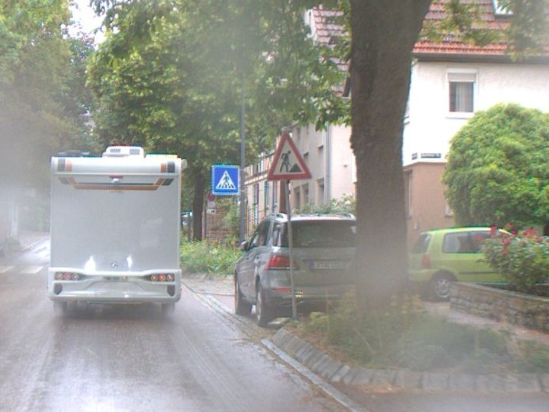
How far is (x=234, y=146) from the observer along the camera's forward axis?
45.8 m

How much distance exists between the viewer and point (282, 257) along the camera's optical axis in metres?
19.9

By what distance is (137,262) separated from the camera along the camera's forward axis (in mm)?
20838

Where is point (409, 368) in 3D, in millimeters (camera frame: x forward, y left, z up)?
(12824, -1324, -1540)

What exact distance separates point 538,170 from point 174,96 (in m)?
19.4

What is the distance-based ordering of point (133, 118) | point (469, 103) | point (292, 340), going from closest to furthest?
point (292, 340)
point (469, 103)
point (133, 118)

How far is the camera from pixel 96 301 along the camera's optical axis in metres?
20.7

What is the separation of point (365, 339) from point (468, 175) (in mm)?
16613

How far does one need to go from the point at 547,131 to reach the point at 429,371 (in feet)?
61.5

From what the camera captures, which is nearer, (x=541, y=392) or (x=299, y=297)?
(x=541, y=392)

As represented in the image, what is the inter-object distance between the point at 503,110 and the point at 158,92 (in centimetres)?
1853

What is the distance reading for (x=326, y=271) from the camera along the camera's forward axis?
19.7 m

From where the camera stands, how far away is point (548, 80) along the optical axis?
3661cm

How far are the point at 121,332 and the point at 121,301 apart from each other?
0.49 meters

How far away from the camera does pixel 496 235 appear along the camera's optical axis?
80.2ft

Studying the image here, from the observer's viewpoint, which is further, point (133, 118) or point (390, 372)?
point (133, 118)

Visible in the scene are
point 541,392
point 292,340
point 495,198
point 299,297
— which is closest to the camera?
point 541,392

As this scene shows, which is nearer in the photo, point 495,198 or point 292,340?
point 292,340

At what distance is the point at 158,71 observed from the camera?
46.7 meters

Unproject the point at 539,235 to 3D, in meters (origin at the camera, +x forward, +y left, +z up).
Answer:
(24.60, -4.96, -0.54)

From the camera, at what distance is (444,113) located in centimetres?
3625

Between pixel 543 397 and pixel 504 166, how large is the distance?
17.9 metres

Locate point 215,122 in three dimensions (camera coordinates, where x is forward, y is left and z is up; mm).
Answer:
(46268, 2177, 2908)
